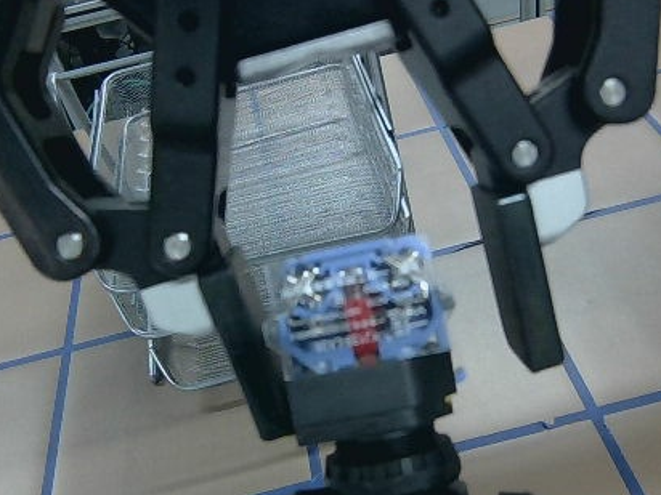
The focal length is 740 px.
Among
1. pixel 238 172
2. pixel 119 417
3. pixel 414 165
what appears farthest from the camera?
pixel 414 165

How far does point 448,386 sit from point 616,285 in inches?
24.93

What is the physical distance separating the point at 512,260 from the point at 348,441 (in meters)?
0.05

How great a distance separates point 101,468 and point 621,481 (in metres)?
0.45

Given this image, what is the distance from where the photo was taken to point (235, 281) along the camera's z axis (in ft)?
0.47

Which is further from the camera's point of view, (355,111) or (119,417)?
(355,111)

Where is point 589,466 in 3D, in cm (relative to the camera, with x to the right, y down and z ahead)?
(20.8, 17.7, 58.5)

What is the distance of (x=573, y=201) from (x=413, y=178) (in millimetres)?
775

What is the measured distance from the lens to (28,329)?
2.749ft

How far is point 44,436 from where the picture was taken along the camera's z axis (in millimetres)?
716

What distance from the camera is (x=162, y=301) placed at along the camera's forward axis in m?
0.15

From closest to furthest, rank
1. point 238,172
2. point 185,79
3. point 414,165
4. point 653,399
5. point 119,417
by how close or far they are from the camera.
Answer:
point 185,79
point 653,399
point 119,417
point 238,172
point 414,165

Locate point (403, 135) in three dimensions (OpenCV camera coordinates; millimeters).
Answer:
(97, -149, 987)

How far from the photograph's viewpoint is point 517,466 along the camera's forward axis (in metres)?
0.60

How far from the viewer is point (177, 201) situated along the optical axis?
0.14 m

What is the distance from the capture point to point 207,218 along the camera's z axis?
0.461 ft

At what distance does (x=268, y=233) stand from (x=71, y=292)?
31.0cm

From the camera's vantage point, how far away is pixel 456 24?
0.13m

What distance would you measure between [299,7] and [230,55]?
0.050 ft

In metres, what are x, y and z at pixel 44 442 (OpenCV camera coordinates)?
(-0.271, 0.186, 0.709)

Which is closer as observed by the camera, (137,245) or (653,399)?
(137,245)

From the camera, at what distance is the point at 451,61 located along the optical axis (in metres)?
0.13

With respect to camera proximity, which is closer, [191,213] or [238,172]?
[191,213]
